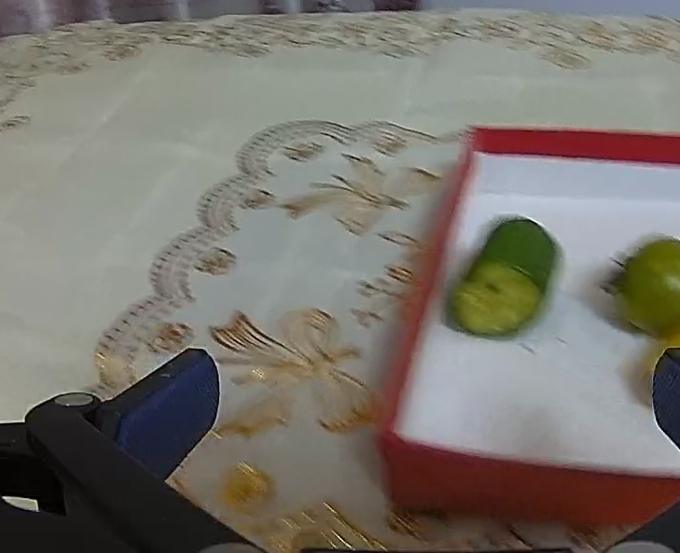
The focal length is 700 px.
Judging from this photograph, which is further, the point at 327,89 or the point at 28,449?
the point at 327,89

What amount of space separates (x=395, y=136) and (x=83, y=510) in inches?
12.96

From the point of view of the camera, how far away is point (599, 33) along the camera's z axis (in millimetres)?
496

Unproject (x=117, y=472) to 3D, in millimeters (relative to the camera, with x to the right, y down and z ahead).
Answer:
(-29, 26, 85)

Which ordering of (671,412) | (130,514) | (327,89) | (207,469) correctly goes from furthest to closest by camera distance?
(327,89) → (207,469) → (671,412) → (130,514)

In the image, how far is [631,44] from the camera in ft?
1.563

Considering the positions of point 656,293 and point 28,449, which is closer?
point 28,449

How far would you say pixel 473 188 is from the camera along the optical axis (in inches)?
12.48

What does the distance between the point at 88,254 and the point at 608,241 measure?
240mm

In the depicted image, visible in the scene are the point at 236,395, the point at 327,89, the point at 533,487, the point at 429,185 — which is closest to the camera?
the point at 533,487

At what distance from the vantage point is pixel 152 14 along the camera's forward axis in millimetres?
912

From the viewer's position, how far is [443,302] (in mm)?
262

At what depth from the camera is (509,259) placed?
0.764ft

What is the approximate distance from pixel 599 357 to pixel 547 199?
106mm

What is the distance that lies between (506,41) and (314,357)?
1.094ft

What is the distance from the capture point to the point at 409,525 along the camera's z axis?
19.3cm

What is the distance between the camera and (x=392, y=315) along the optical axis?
0.267 meters

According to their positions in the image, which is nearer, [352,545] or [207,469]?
[352,545]

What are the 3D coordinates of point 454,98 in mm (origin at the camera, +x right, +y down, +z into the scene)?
(70, -110, 420)

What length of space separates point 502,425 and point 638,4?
1.063 meters

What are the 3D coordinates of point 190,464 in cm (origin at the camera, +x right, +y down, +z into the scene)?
(-4.9, 6.2, 21.9)

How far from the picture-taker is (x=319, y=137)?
397 millimetres

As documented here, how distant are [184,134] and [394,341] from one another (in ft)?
0.741
